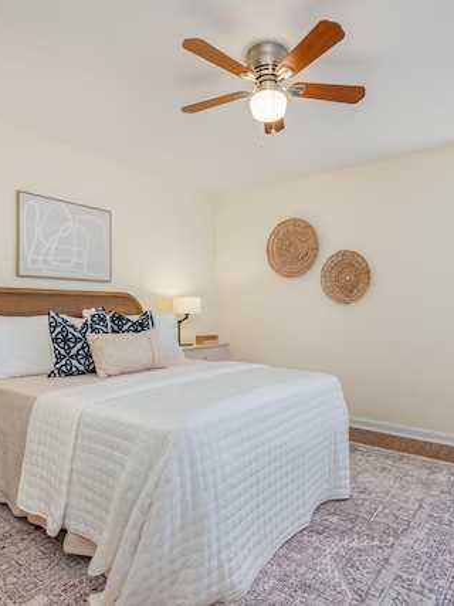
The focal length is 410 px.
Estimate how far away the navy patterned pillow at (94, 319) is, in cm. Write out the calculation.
Edges: (84, 320), (109, 320)
True size ~ 18.1 cm
Size in the image = 109 - 84 = 25 px
Depth = focal length * true size / size in the image = 410 * 18.1 / 25 = 296.8 cm
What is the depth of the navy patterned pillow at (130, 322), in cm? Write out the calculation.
Edges: (108, 323), (154, 321)
True size ~ 34.0 cm
Size in the image = sqrt((154 - 108)**2 + (323 - 321)**2) = 46 px
Depth = focal length * true size / size in the image = 410 * 34.0 / 46 = 303.0 cm
